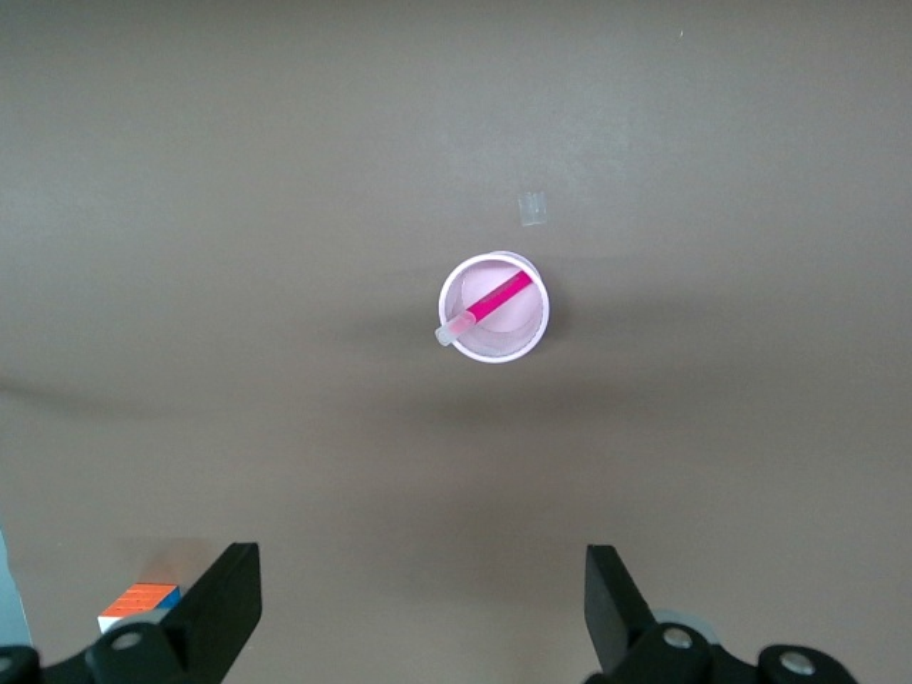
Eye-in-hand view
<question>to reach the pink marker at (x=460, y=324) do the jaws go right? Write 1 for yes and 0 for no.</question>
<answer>1</answer>
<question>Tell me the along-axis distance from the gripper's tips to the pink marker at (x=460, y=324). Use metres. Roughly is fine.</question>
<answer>0.30</answer>
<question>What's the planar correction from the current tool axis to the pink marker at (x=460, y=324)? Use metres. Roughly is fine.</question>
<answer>right: 0.01, then up: 0.06</answer>
